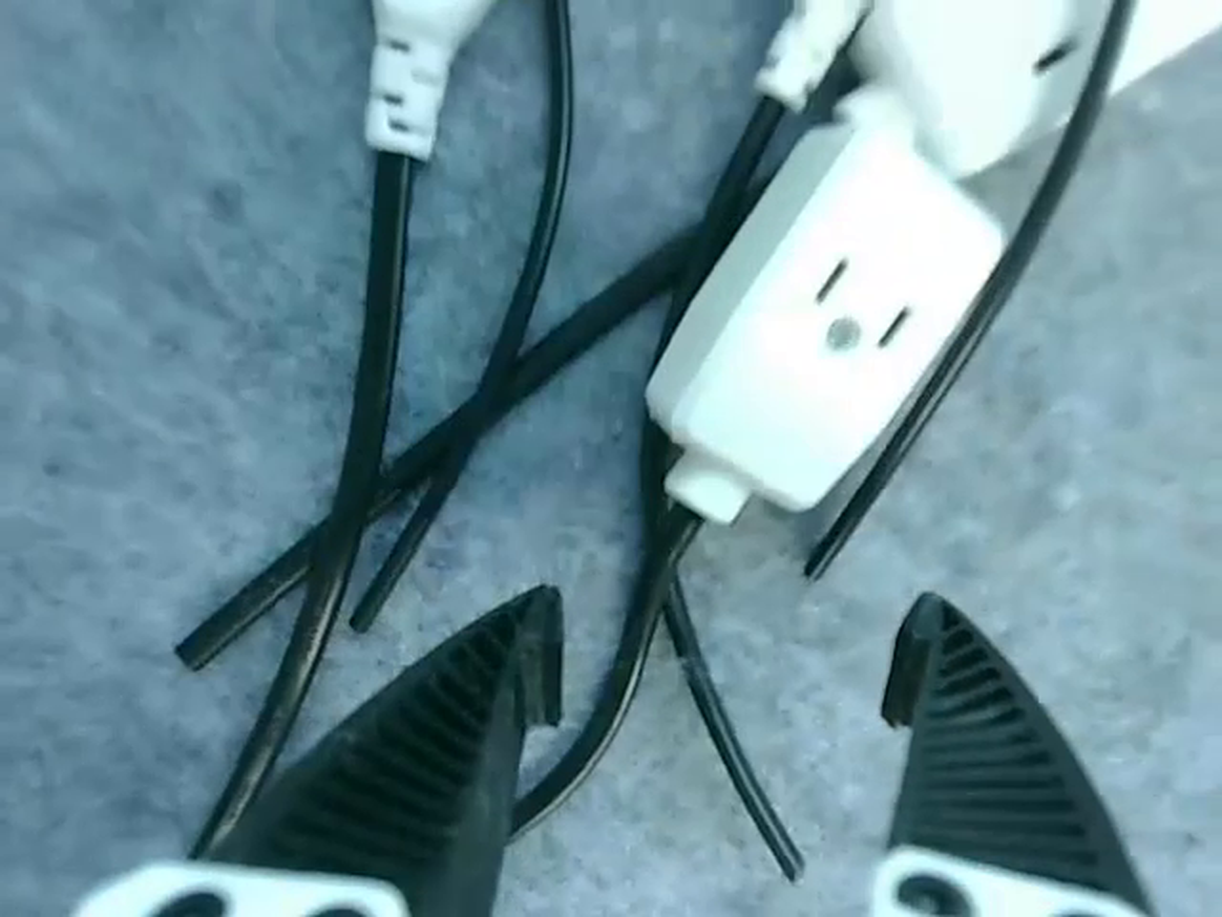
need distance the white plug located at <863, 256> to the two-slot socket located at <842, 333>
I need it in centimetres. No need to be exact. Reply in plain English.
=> The distance from the white plug located at <863, 256> to the two-slot socket located at <842, 333> is 1 centimetre.
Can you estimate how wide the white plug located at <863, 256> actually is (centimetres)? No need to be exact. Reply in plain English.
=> The real-world width of the white plug located at <863, 256> is close to 3 centimetres.
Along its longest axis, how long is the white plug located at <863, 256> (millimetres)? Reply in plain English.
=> The real-world length of the white plug located at <863, 256> comes to approximately 54 millimetres.
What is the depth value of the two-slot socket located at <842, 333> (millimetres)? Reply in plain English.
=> The distance from the camera to the two-slot socket located at <842, 333> is 114 millimetres.
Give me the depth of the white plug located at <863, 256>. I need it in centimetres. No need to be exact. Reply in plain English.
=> The white plug located at <863, 256> sits 11 centimetres from the camera.
